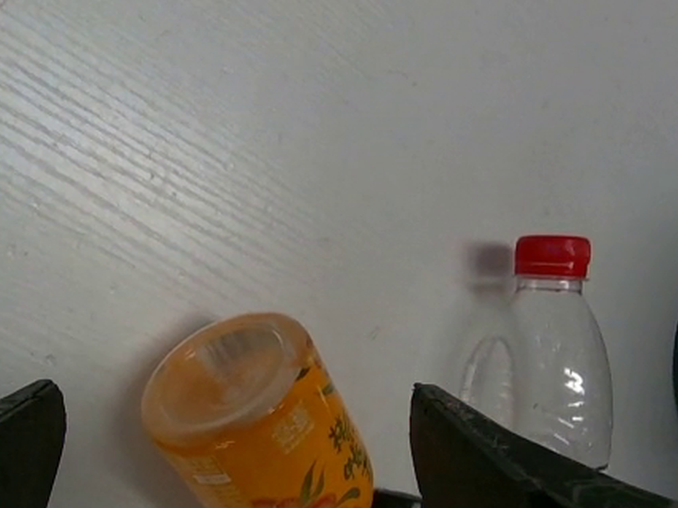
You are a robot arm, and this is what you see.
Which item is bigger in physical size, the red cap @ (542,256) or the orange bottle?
The orange bottle

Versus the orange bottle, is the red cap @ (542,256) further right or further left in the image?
Right

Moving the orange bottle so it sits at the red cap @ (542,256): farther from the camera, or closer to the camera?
Farther

